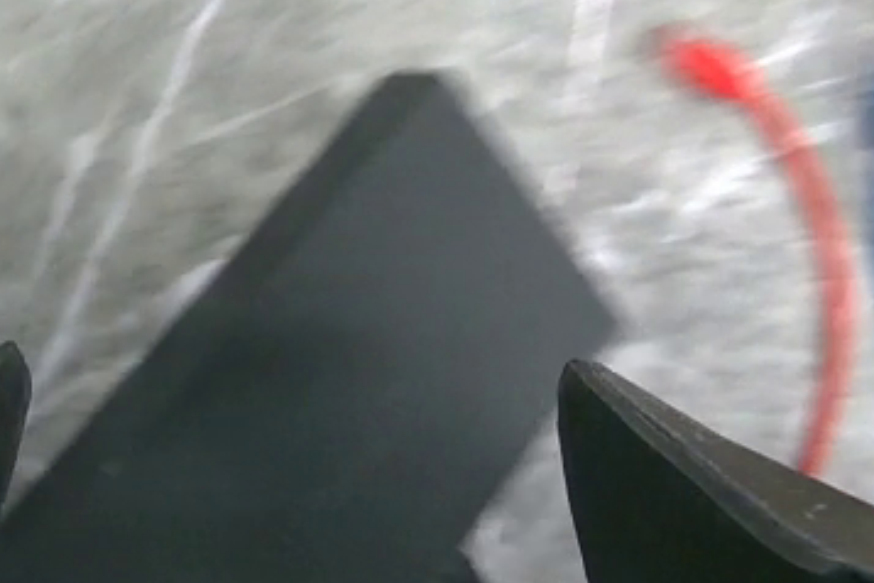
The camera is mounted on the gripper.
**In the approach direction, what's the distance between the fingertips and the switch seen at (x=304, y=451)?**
2.9 cm

